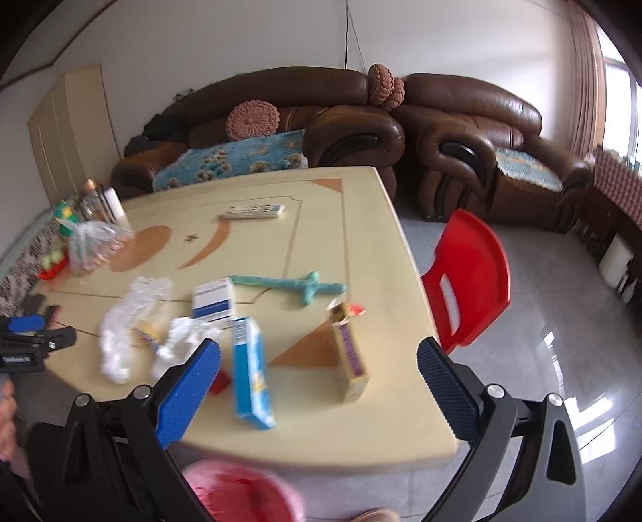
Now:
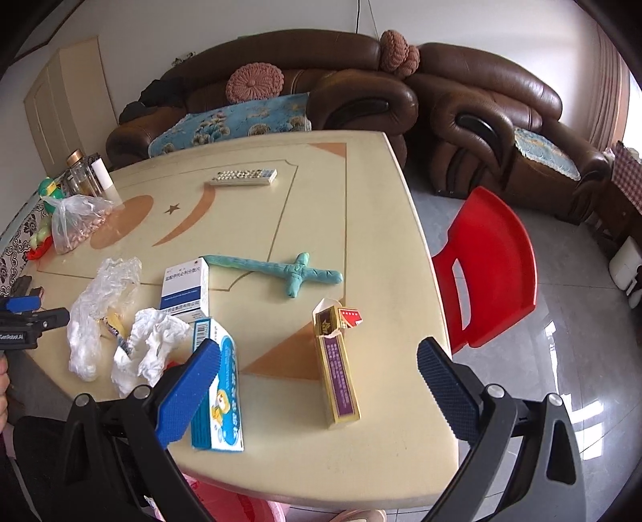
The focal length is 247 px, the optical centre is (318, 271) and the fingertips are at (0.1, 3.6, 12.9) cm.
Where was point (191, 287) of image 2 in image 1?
[221, 300]
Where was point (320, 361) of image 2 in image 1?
[334, 345]
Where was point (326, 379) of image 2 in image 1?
[340, 356]
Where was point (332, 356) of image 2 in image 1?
[345, 337]
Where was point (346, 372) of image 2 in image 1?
[357, 347]
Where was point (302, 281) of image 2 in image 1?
[314, 292]
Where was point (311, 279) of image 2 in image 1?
[321, 291]
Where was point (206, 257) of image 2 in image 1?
[231, 277]
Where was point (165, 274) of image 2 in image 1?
[194, 291]
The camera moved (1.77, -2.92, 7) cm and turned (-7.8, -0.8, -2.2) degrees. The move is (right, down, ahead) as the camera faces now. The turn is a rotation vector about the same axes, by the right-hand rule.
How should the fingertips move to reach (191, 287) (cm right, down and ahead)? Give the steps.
Same point in image 1: (221, 300)
Lens distortion: too large to triangulate
Depth ≈ 27.1 cm
Right of the camera ≈ -15.3 cm
Down from the camera ≈ 2.0 cm
Offset = (right, down, depth) - fingertips = (-15.3, 2.0, 27.1) - (0.1, 3.6, 12.9) = (-15.4, -1.6, 14.2) cm
Between the fingers? no
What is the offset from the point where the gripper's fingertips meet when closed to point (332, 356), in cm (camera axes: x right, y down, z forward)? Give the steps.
Same point in image 1: (345, 337)
Lens distortion: small
Without the rotation = (345, 337) rotated by (7.8, 0.8, 2.2) degrees = (346, 303)
Shift in y = 303 - 356 = -53 px
Pixels from centre = 303 - 271 = 32 px
Depth = (focal length * move down - pixels from centre * move ahead) / shift = (247 * (-2.92) - 32 * 7) / (-53) = (-721.24 - 224) / (-53) = -945.24 / (-53) = 17.8 cm
Right of the camera ≈ 1.1 cm
Down from the camera ≈ 6.4 cm
Offset = (right, down, depth) - fingertips = (1.1, 6.4, 17.8) - (0.1, 3.6, 12.9) = (1.0, 2.8, 4.9) cm
Between the fingers? no
